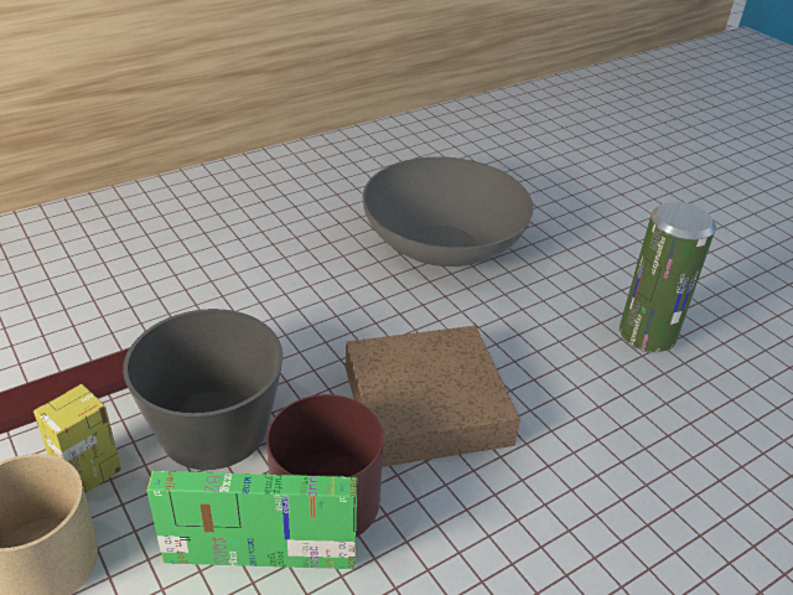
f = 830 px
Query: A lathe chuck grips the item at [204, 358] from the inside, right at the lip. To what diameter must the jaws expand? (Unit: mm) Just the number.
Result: 109
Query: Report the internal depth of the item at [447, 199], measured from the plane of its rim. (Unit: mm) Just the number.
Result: 56
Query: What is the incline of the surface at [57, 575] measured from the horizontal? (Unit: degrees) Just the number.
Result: 88
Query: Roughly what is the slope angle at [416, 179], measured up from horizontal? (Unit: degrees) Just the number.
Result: 57
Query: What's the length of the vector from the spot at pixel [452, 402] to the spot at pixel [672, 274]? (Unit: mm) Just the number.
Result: 218
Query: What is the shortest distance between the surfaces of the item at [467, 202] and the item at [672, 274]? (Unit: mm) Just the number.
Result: 116
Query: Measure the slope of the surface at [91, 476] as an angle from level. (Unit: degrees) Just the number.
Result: 90
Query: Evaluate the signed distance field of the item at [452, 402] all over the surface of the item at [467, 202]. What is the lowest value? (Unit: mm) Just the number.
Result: 82
